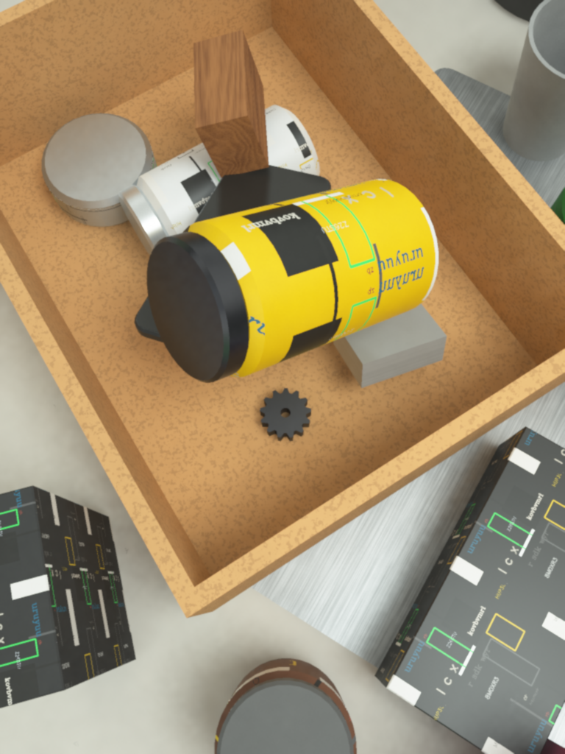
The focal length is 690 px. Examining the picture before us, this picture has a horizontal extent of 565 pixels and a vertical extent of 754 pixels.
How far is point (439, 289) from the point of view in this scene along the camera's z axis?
525 mm

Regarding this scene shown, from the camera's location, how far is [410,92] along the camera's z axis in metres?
0.460

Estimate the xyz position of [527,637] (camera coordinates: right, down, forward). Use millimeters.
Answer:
(141, 150, 396)

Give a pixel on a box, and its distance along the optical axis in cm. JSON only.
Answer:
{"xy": [57, 596], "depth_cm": 33.2}

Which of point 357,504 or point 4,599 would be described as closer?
point 4,599

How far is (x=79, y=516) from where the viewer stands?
406 millimetres

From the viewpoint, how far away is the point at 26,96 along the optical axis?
1.699ft

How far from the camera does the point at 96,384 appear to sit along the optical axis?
1.553 feet

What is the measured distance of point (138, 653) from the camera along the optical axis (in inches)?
17.87

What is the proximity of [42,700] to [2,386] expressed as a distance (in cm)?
21.9

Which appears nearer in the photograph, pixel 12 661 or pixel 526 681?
pixel 12 661

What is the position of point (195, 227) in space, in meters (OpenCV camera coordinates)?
(-0.043, -0.074, 0.338)

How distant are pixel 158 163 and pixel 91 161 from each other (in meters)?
0.060

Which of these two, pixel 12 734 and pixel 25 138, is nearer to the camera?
pixel 12 734

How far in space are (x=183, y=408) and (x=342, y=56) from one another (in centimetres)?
28.8

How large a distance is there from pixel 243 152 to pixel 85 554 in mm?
269

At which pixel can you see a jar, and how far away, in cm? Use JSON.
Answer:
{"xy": [289, 277], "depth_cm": 32.6}

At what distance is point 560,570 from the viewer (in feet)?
1.335

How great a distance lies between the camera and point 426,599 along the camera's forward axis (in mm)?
425
